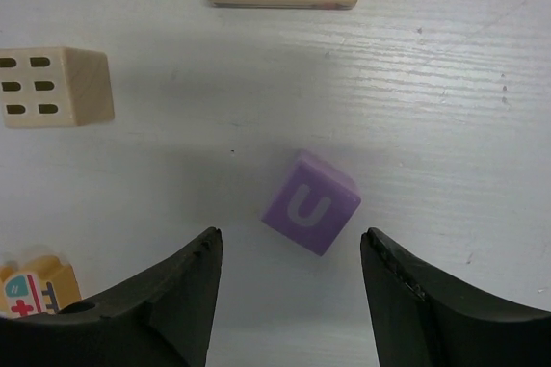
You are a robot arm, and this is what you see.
If the purple cube near <317, 199> were pushed sideways until it fit snugly against the pale tan block near <56, 86>, which way would it travel in the photo, left or right?
[A] right
[B] left
Answer: [B] left
When the gripper slides sideways to push the pale tan block near <56, 86>, which side of the gripper trails, left or right, from the camera's view?
[A] right
[B] left
Answer: [A] right
